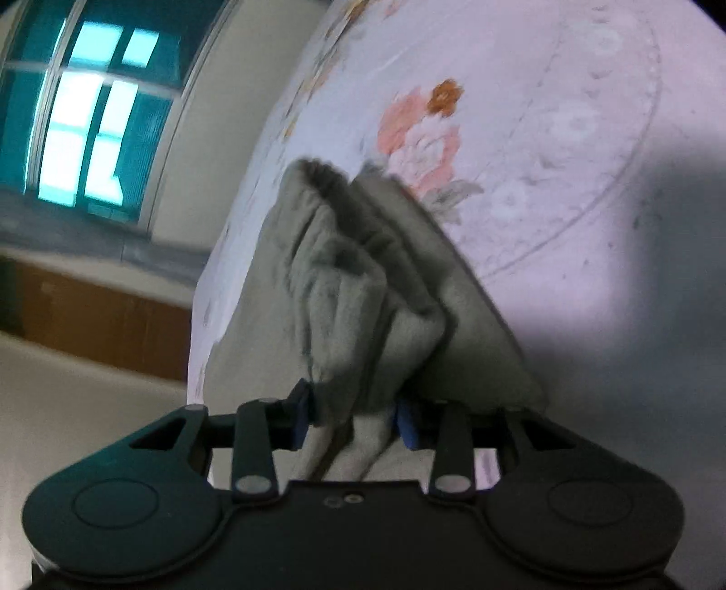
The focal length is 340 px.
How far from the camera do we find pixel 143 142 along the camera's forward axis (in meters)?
1.40

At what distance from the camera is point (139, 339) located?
6.707 feet

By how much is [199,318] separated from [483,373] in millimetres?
1160

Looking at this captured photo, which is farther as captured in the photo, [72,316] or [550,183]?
[72,316]

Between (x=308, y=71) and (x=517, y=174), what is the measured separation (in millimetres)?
673

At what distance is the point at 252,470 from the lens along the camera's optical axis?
0.06 metres

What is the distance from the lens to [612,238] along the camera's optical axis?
8.1 centimetres

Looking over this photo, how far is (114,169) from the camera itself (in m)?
1.44

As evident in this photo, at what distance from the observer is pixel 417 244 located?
14.3cm

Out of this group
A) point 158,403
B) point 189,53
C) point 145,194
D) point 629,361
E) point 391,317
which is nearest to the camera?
point 629,361

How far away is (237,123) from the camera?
56.21 inches

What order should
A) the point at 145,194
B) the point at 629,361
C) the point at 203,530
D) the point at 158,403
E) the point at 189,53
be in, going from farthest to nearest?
the point at 158,403 → the point at 145,194 → the point at 189,53 → the point at 629,361 → the point at 203,530

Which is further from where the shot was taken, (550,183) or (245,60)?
(245,60)

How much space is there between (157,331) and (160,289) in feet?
1.19

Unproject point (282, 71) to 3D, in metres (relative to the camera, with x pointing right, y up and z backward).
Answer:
(-0.364, 1.157, -1.314)

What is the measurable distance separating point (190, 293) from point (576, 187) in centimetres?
218.8

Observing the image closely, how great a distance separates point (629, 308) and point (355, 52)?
42.9 cm

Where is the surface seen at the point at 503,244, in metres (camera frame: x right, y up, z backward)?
(0.056, 0.025, -0.120)

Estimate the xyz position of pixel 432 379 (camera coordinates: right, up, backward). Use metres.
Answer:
(0.028, -0.026, -0.123)

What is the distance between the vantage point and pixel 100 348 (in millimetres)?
1979

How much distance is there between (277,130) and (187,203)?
49.20 inches

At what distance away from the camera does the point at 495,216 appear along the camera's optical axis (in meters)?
0.13

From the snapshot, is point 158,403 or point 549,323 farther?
point 158,403
